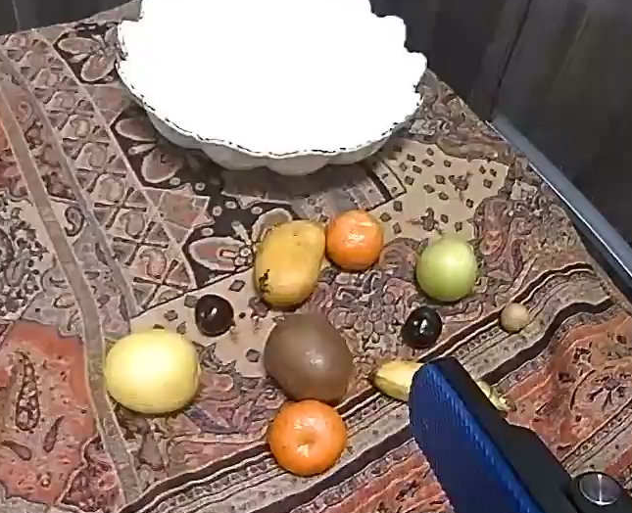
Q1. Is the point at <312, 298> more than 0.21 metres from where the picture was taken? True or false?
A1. true

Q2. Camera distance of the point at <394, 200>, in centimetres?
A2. roughly 52.2 centimetres

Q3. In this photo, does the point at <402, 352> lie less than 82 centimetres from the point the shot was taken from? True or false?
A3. true

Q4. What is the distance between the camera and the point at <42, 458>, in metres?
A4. roughly 0.345 metres

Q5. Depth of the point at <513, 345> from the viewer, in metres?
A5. roughly 0.457 metres

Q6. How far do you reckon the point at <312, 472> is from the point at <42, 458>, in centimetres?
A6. roughly 17.1 centimetres

